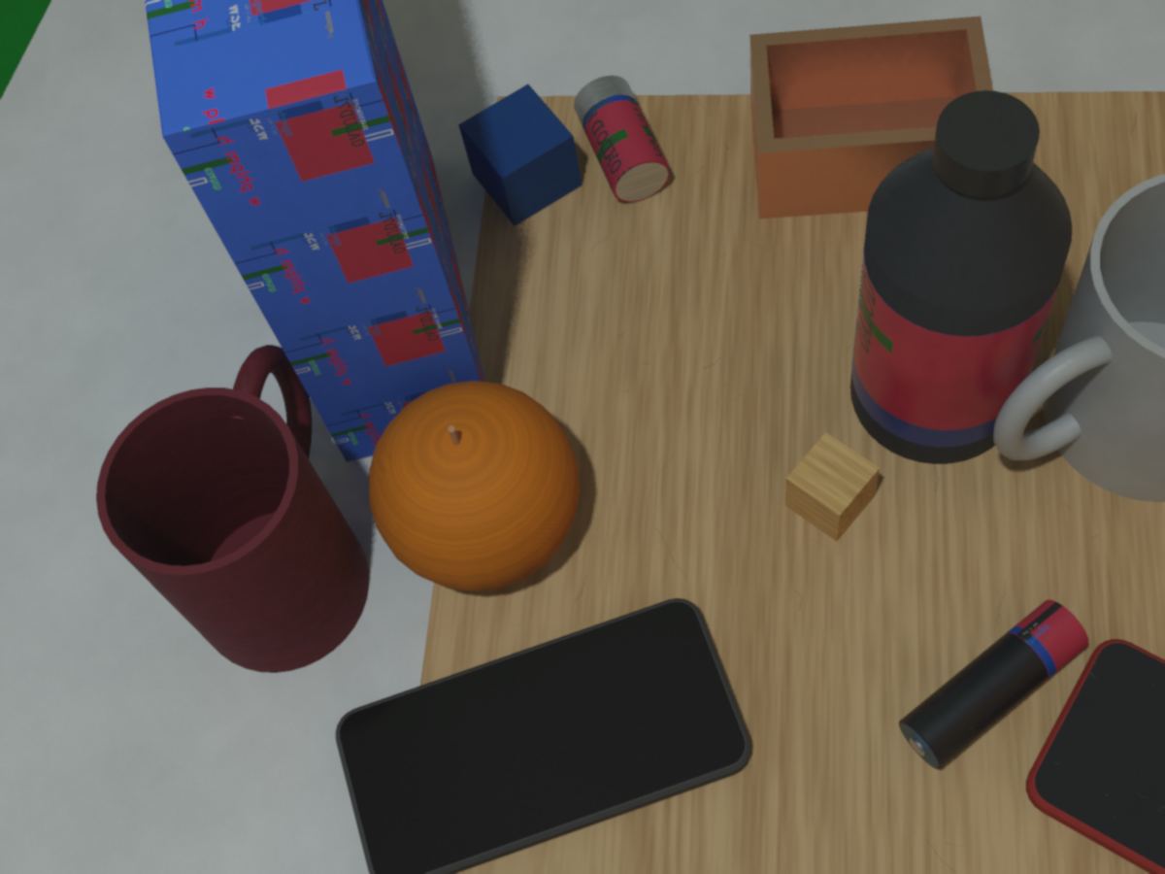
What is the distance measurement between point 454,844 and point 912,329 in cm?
23.5

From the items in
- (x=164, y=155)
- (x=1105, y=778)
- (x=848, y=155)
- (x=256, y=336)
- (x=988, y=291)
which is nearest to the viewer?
(x=988, y=291)

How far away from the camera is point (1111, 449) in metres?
0.54

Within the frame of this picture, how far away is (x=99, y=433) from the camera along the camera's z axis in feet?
2.06

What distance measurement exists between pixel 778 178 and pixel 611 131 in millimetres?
75

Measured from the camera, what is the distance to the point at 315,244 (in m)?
0.48

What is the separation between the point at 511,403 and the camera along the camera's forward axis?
1.765 feet

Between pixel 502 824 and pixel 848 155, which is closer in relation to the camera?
pixel 502 824

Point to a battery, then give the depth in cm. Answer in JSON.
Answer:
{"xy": [993, 684], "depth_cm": 51.7}

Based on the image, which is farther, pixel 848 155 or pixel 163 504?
pixel 848 155

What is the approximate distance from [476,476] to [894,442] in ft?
0.54

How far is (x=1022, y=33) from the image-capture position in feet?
2.19

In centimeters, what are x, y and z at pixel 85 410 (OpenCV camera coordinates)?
(-20.8, -1.1, 63.3)

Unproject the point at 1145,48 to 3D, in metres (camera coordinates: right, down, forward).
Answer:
(0.244, -0.169, 0.658)

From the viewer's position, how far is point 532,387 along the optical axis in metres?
0.61

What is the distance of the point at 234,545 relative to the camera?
1.943 ft

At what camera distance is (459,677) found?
0.55m

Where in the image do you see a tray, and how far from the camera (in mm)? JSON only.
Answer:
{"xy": [852, 100], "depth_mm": 654}

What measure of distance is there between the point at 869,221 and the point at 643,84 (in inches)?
8.34
